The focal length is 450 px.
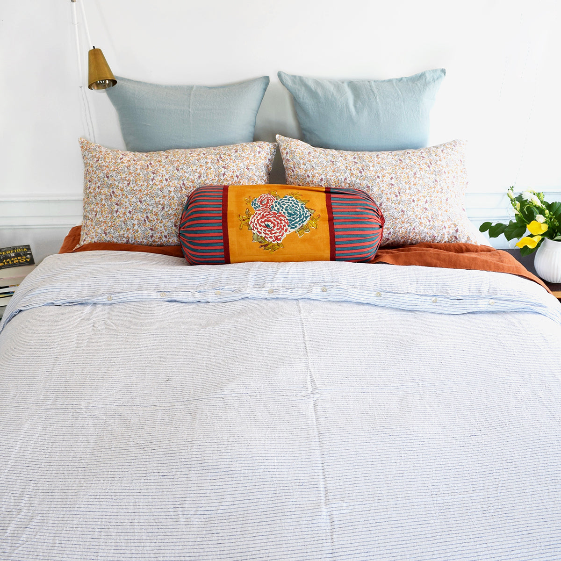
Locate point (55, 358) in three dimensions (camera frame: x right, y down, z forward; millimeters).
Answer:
(-504, 176, 1016)

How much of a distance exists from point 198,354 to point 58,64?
5.35ft

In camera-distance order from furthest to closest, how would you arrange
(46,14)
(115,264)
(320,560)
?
(46,14) > (115,264) > (320,560)

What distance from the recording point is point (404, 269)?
1281 millimetres

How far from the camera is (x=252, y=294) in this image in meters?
1.21

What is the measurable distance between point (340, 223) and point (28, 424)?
38.9 inches

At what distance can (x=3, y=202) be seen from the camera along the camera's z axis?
7.13 ft

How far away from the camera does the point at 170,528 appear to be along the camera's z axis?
26.8 inches

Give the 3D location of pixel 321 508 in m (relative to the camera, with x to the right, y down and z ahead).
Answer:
(0.06, 0.35, 0.70)

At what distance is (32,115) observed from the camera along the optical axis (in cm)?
203

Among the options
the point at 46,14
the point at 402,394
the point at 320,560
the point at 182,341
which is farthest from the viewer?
the point at 46,14

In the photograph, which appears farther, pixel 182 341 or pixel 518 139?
pixel 518 139

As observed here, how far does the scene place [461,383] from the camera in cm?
93

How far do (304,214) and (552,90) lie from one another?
1465 millimetres

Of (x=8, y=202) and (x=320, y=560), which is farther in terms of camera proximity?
(x=8, y=202)

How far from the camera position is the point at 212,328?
1.11 m

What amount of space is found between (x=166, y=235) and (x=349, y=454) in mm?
1106

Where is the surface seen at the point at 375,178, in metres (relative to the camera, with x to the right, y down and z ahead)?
(0.33, -0.36, 1.59)

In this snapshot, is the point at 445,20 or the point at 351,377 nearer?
the point at 351,377

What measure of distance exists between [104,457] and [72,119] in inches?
68.9

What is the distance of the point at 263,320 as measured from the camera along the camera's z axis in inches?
43.8

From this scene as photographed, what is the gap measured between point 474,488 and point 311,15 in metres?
1.85

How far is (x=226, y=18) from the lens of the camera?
73.8 inches
